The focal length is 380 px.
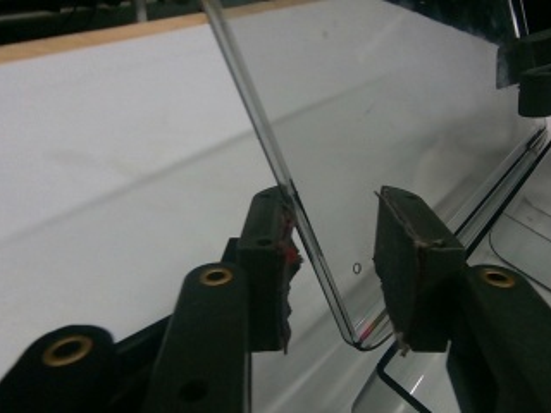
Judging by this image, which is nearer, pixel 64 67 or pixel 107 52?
pixel 64 67

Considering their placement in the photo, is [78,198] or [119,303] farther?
[78,198]

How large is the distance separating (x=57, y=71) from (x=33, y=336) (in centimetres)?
20.9

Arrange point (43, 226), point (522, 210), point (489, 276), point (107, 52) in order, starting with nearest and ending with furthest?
point (489, 276)
point (43, 226)
point (522, 210)
point (107, 52)

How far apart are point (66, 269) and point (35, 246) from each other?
0.020 metres

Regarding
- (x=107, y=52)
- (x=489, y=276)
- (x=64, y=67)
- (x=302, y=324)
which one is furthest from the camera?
(x=107, y=52)

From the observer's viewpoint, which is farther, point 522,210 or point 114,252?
point 522,210

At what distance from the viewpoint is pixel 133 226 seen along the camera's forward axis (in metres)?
0.183

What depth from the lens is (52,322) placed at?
0.146 meters

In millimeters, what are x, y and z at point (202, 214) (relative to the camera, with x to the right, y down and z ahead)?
(-37, 4, 192)

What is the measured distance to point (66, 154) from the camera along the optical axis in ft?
0.705

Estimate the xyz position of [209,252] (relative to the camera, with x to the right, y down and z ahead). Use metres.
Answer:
(-0.030, 0.021, 0.175)

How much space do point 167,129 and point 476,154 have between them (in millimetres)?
177

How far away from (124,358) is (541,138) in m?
0.223

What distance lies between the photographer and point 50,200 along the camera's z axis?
0.190m

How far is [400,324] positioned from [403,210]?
0.087ft

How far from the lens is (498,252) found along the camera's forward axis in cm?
18.6

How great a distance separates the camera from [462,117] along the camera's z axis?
16.2 cm

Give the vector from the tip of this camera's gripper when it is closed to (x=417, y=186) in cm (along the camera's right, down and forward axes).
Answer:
(3.5, -1.5, 2.0)

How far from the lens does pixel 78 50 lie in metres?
0.304

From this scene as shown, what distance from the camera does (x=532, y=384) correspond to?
4.6cm

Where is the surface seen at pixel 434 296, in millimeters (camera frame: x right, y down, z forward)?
(33, 18, 74)

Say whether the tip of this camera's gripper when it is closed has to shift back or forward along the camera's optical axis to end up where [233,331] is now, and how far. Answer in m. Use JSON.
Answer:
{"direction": "back", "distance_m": 0.055}

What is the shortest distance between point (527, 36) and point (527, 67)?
1.8 cm

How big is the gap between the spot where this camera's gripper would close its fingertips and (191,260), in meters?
0.081

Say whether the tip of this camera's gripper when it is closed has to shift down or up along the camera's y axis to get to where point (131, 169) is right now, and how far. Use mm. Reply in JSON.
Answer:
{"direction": "up", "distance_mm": 28}

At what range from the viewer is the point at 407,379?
0.452ft
